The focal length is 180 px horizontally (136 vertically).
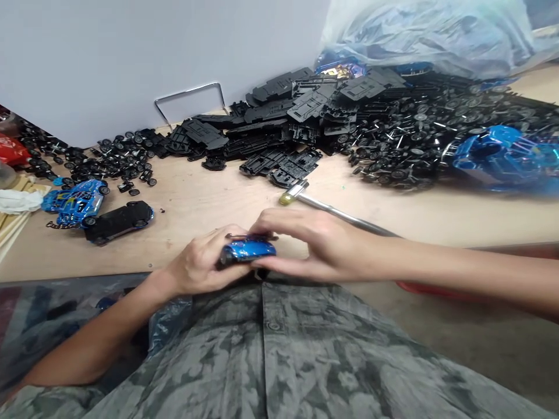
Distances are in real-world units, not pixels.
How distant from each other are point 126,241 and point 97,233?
51mm

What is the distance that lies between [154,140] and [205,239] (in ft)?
1.24

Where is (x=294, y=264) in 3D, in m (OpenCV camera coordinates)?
(0.011, 0.068, 0.175)

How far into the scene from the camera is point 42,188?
28.8 cm

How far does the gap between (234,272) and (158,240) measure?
194mm

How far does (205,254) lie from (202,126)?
36.8cm

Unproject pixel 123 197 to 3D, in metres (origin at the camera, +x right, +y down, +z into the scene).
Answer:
(-0.324, -0.033, 0.311)

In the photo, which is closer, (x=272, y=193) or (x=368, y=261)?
(x=368, y=261)

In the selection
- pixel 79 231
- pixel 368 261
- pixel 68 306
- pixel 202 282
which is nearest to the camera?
pixel 368 261

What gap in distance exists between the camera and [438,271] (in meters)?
0.18

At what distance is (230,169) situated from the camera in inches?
14.20

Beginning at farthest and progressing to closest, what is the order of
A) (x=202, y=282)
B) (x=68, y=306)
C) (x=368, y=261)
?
(x=68, y=306) → (x=202, y=282) → (x=368, y=261)

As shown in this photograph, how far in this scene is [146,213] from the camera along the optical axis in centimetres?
27.2

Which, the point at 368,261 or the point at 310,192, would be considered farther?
the point at 310,192

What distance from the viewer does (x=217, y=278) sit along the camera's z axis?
0.628 ft

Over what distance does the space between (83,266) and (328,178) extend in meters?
0.51

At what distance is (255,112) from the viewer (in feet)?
1.28

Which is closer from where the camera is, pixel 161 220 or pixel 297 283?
pixel 161 220

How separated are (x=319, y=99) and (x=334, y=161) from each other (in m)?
0.16

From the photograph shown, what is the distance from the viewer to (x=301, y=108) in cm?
36.2

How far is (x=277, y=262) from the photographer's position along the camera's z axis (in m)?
0.18

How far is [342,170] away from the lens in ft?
1.27

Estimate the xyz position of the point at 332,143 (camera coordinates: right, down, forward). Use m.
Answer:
(0.096, -0.170, 0.391)
